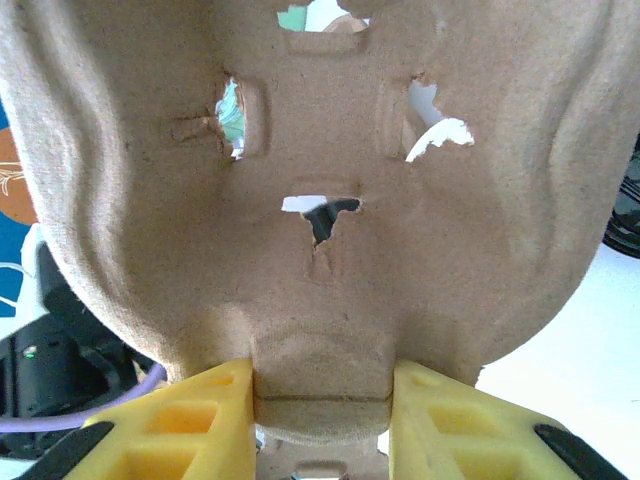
Taking depth into account, what's the distance between the spot at (90, 326) and the spot at (58, 121)? (in centimeters) Return JSON.
=> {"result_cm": 18.7}
Taking depth into account, what's the distance between the spot at (595, 376) and the spot at (58, 300)? (in centimeters) Return JSON.
=> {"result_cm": 35.0}
Taking depth into account, what's the distance between the spot at (49, 420) and the spot at (475, 403)? (in centimeters) Return JSON.
=> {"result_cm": 24.6}
Distance of the spot at (90, 326) from the lens? (in centimeters) Return JSON.
=> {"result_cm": 21.7}
Now determine: the spot at (224, 236) or the spot at (475, 403), which is farther from the camera? Return JSON.
=> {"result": "spot at (224, 236)"}
Which is nearest the camera out of the spot at (58, 121) and the spot at (595, 376)? Return JSON.
=> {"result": "spot at (58, 121)"}
Where along the depth axis is the spot at (49, 420), counting from the camera? (in centimeters) Return JSON.
=> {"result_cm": 22.1}
